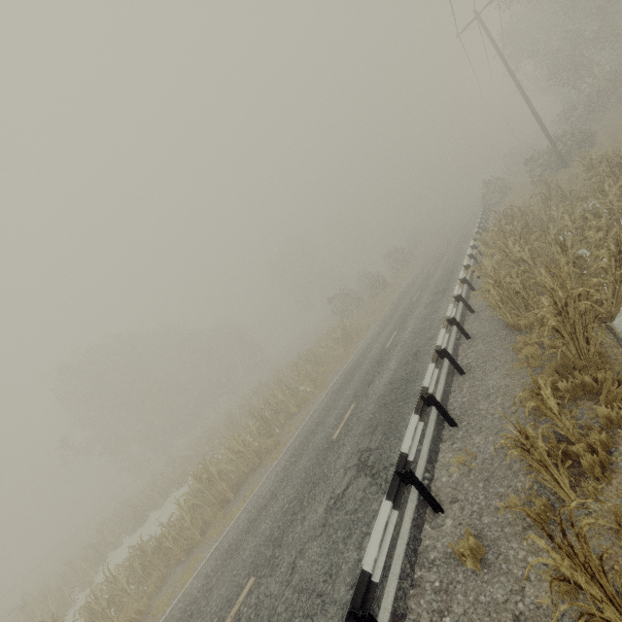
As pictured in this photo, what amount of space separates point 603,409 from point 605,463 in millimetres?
779

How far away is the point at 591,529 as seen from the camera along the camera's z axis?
351cm

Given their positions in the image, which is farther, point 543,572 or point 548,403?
point 548,403

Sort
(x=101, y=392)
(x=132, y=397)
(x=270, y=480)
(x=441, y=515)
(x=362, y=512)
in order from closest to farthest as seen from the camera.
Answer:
(x=441, y=515)
(x=362, y=512)
(x=270, y=480)
(x=101, y=392)
(x=132, y=397)

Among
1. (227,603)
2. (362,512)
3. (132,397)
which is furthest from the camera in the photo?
(132,397)

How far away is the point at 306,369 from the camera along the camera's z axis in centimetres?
2005

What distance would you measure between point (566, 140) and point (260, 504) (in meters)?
28.2

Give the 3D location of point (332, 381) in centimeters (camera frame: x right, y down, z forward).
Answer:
(122, 392, 1731)

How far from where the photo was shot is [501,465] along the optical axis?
5.06m

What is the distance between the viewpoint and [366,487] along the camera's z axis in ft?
21.7

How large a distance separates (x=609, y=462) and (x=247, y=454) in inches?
508

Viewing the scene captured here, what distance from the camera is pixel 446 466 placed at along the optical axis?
19.1 feet

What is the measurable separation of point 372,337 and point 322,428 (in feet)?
27.4

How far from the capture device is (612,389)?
4.51 metres

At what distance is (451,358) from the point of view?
26.8ft

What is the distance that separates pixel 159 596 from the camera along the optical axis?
9.62m

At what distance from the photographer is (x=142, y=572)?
11.2m

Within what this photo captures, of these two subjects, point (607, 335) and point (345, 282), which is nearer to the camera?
point (607, 335)

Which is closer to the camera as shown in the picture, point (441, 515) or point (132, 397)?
point (441, 515)
